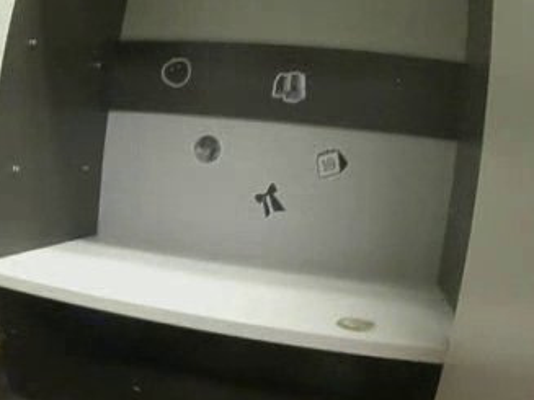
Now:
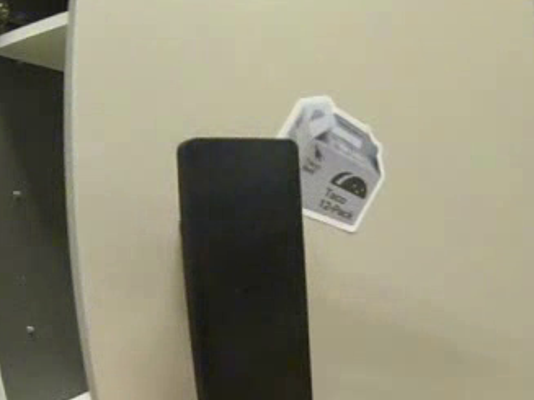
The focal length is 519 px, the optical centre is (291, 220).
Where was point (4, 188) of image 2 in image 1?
[26, 42]
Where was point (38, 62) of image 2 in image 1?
out of view
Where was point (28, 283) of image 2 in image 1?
[25, 133]
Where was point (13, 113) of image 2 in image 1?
out of view
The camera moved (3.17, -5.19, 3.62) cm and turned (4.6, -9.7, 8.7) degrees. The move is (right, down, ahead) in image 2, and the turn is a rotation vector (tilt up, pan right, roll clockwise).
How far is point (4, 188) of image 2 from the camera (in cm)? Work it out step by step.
Same point in image 1: (26, 42)
Lens distortion: too large to triangulate
Depth ≈ 23.7 cm
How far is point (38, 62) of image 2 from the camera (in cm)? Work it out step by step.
Same point in image 1: out of view, so can't triangulate
Depth ≈ 25.4 cm
